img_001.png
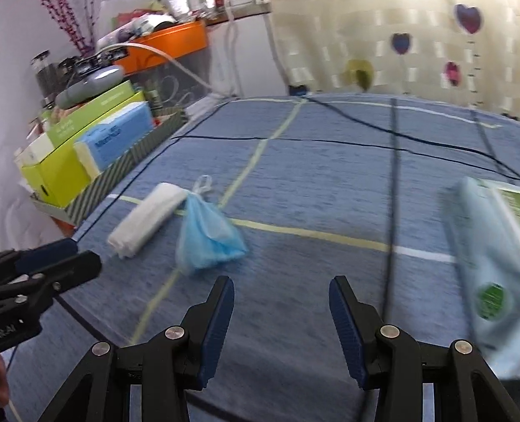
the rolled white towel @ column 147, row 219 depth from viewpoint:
0.242 m
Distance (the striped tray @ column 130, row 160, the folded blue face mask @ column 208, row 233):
0.279 m
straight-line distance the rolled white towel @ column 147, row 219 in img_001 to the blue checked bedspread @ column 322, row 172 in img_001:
0.192 m
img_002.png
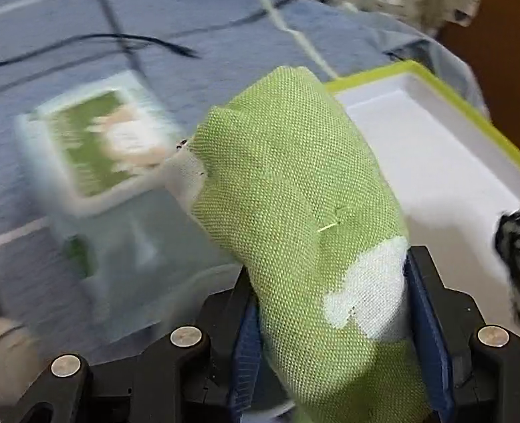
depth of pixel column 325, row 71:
0.367 m
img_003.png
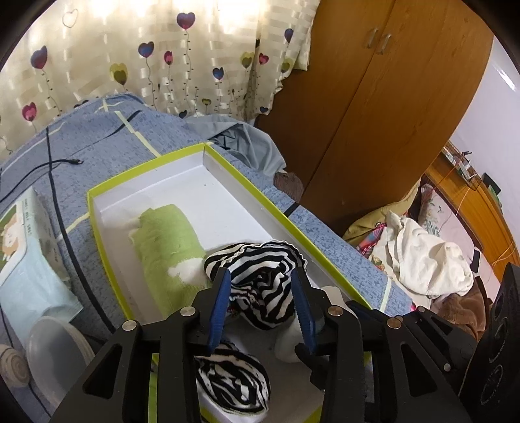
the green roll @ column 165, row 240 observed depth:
0.138 m
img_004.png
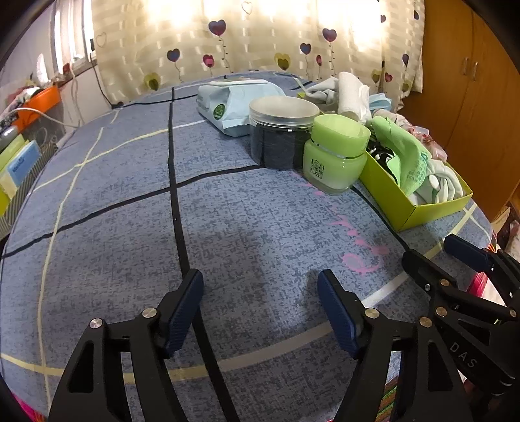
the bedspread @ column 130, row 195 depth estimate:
0.173 m
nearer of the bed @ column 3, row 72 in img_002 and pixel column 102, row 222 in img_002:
pixel column 102, row 222 in img_002
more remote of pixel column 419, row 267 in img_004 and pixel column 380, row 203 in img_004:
pixel column 380, row 203 in img_004
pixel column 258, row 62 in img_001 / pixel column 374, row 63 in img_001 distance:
0.284 m
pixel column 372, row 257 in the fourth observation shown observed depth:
0.130 m
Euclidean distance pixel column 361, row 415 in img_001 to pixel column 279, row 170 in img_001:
0.254 m
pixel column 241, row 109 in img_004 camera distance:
0.207 m
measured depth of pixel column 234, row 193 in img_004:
0.172 m
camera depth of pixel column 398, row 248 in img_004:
0.133 m
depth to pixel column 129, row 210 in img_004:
0.160 m
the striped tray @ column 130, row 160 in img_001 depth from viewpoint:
0.390 m
